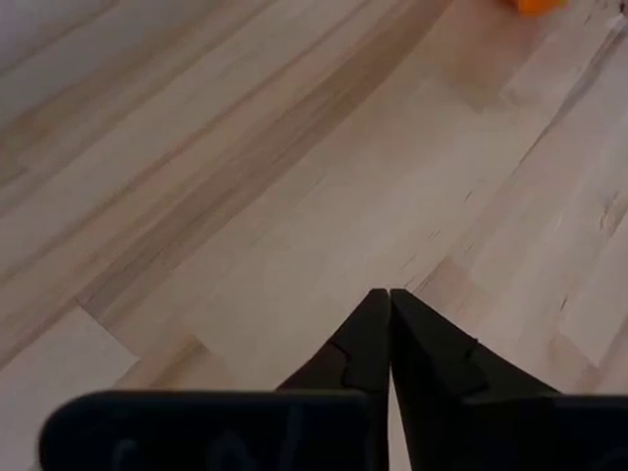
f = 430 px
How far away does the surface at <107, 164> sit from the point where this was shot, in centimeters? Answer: About 24.6 centimeters from the camera.
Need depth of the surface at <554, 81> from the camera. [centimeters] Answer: 32.9 centimeters.
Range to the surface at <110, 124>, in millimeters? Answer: It's about 252 millimeters away.
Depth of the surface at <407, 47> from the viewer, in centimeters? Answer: 30.7 centimeters from the camera.
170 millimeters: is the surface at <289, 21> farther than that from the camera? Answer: Yes
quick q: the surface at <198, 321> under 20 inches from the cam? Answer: Yes
